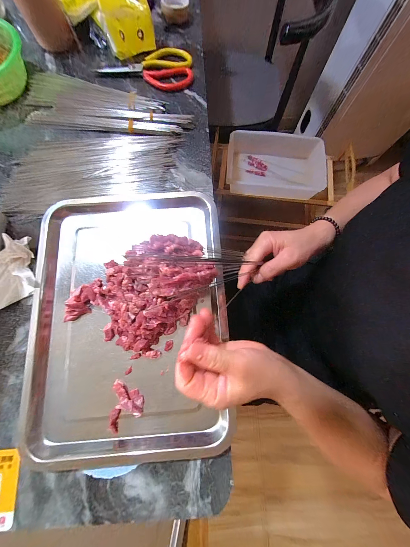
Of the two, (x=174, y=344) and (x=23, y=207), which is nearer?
(x=174, y=344)

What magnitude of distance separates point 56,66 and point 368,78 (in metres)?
1.043

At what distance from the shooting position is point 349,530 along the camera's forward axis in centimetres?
95.6

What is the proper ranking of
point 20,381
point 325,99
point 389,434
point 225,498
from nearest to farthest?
1. point 389,434
2. point 225,498
3. point 20,381
4. point 325,99

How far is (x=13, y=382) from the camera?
0.301 meters

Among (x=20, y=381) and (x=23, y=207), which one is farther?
(x=23, y=207)

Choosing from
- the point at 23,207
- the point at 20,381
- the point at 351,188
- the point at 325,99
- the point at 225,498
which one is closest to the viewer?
the point at 225,498

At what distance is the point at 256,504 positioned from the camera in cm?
90.5

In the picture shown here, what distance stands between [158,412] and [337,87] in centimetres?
145.9

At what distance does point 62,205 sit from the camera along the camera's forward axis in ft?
1.132

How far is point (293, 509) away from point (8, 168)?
162.1cm

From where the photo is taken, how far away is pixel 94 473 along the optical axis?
0.274 metres

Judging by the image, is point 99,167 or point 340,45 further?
point 340,45

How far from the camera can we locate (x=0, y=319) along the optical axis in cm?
32.1

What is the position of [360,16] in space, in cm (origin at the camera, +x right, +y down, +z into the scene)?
(56.9, -94.0, 73.4)

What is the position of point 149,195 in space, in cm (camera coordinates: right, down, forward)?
(-10.0, -14.0, 36.1)

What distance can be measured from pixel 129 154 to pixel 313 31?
693 millimetres

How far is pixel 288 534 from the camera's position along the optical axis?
0.902 metres

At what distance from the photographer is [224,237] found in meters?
1.081

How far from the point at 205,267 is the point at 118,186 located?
24.2 centimetres

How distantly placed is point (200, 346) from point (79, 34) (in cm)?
79.2

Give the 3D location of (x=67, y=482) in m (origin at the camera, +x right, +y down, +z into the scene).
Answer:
(-0.187, 0.285, 0.274)

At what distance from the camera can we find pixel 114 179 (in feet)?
1.215
